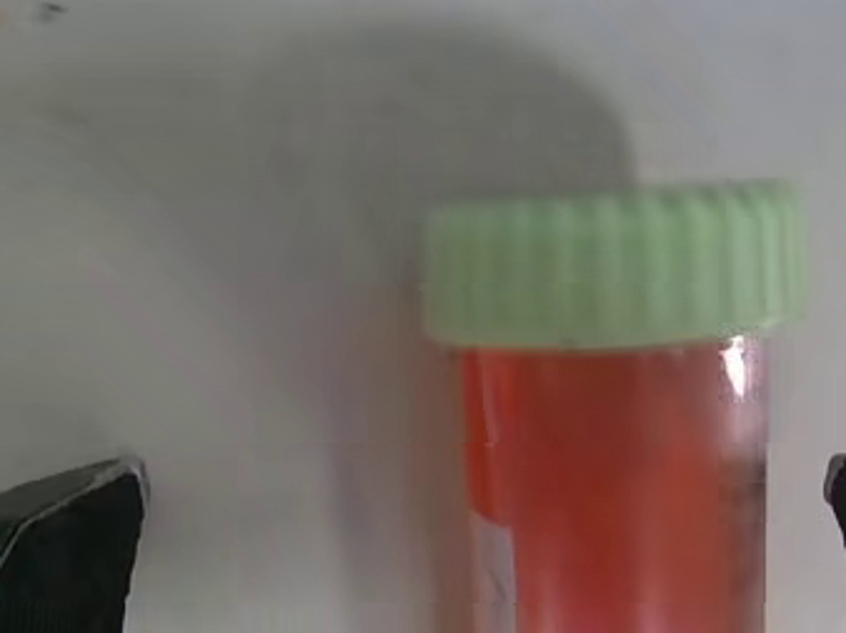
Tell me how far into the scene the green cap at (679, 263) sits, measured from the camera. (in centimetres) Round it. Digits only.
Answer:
9
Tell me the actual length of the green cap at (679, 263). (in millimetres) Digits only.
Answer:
36
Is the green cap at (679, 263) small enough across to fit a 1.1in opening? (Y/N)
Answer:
Y
